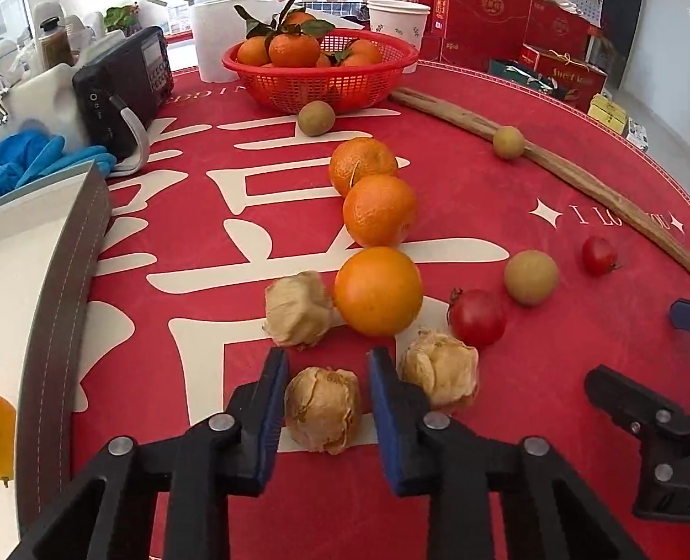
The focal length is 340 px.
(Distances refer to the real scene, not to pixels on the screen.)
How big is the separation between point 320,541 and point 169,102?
0.388m

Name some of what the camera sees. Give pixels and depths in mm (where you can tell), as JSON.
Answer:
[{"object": "paper cup", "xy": [398, 26], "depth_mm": 286}, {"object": "radio", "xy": [125, 89]}, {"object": "husked physalis", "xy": [323, 409], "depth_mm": 99}, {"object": "kiwi-like fruit", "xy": [316, 118], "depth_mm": 220}]

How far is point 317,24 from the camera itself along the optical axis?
0.758 ft

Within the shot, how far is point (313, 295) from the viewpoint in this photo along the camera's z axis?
12.0 centimetres

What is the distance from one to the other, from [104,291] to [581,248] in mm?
280

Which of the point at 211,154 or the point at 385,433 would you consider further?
the point at 211,154

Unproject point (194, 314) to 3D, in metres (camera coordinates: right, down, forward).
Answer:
(-0.068, 0.016, 0.142)

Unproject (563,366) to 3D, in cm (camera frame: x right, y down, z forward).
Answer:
(10.2, 4.0, 13.0)

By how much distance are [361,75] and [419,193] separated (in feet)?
0.331

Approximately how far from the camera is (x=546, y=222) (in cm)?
18.7

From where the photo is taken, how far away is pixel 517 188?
0.678ft

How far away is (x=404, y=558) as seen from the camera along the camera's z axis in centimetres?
8.6

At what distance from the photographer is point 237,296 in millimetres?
149

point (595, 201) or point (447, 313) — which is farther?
point (595, 201)

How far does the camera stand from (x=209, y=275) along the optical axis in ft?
0.511

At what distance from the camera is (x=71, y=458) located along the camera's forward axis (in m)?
0.094

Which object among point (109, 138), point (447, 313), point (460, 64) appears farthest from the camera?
point (460, 64)

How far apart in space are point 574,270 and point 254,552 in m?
0.206
